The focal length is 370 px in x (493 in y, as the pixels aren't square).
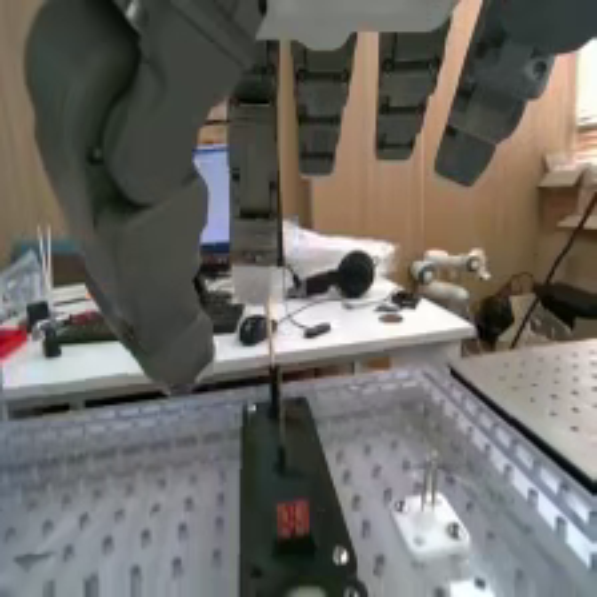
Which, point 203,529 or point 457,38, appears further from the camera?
point 457,38

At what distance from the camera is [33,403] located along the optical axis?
664 mm

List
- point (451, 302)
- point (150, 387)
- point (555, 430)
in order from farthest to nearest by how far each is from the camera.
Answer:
1. point (451, 302)
2. point (150, 387)
3. point (555, 430)

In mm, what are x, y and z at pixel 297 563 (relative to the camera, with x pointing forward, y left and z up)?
(212, 3, -117)

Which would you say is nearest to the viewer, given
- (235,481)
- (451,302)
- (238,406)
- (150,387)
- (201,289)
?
(235,481)

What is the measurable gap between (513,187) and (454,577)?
319.8 cm

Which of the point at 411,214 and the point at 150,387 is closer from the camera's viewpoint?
the point at 150,387

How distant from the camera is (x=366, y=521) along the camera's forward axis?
247mm

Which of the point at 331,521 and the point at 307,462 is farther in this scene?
the point at 307,462

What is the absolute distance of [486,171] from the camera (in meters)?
2.823

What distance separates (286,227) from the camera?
3.629 ft

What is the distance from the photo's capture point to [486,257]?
291.8 cm

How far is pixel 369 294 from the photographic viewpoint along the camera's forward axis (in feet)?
3.479

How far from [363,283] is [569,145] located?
2.826 meters

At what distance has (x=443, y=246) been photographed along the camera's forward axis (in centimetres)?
282.3

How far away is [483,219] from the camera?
113.10 inches

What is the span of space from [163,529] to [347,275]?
828mm

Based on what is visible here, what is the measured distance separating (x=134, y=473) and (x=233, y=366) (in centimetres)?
39.9

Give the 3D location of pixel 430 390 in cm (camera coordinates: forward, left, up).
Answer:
(40.0, -14.1, -7.7)

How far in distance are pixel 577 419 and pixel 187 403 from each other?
38.9cm

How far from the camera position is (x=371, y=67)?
2.499 metres

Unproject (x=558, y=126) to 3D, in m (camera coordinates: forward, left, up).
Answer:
(2.845, -2.012, 1.011)

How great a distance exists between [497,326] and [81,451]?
3022 mm
